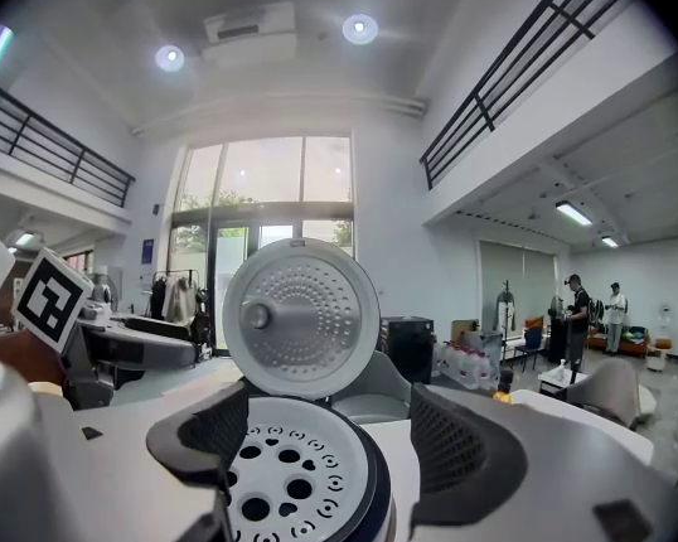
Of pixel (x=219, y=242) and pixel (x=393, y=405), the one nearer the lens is pixel (x=393, y=405).
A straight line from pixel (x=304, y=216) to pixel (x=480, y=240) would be 3.84 m long.
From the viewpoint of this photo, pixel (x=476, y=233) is 3.78 m away.
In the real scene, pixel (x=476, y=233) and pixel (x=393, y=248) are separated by 2.06 m, point to point.
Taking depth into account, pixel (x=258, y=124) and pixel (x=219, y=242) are 2.99 m apart.
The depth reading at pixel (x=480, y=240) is 3.79 m.
